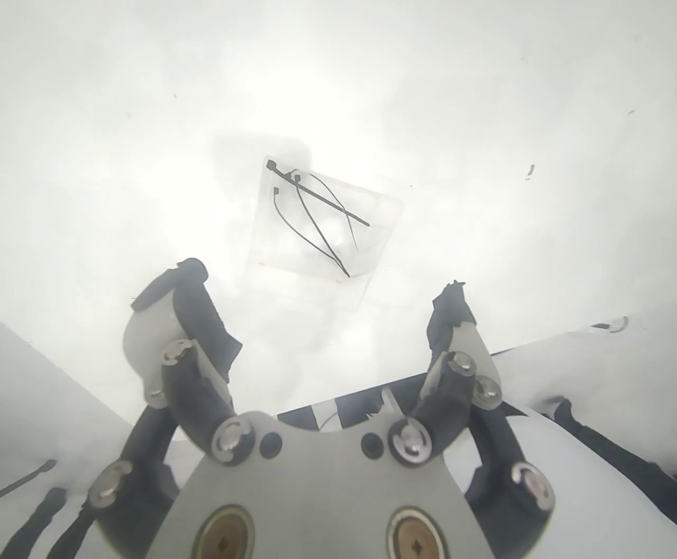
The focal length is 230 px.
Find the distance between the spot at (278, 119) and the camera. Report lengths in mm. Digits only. 165
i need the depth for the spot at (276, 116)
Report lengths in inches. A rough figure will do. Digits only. 6
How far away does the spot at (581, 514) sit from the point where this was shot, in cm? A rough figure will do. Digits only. 22
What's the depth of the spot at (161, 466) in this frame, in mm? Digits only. 73
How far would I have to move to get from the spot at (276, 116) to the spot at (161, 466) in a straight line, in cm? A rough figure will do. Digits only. 19
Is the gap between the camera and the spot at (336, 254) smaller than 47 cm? yep
